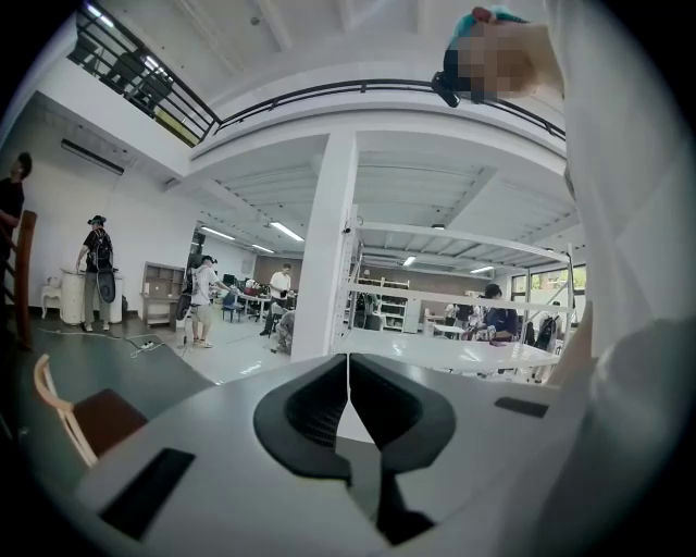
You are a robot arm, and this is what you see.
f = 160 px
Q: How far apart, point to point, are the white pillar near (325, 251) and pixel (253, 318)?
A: 5.04 meters.
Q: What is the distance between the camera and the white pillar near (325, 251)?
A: 1.00 meters.
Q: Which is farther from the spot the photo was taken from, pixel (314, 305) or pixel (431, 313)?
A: Pixel (431, 313).
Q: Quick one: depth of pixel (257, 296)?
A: 4.32 meters.
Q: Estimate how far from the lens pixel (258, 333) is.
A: 3.67 meters.
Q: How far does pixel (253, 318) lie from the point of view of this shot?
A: 4.86 meters.
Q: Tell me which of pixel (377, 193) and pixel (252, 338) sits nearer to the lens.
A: Pixel (377, 193).
